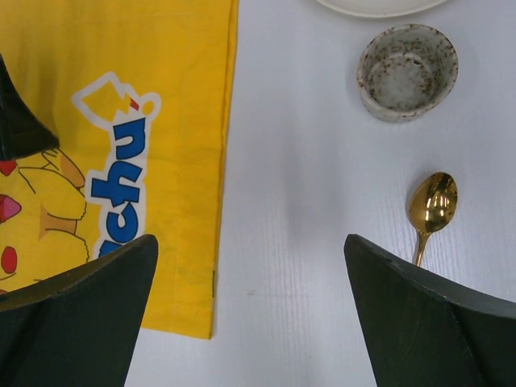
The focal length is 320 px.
If the gripper pushed the speckled cup sideways away from itself, which way would the speckled cup slide, left or right, from the camera's view?
=> right
If this photo were flipped horizontally, which side would the speckled cup be on, left or right?
=> left
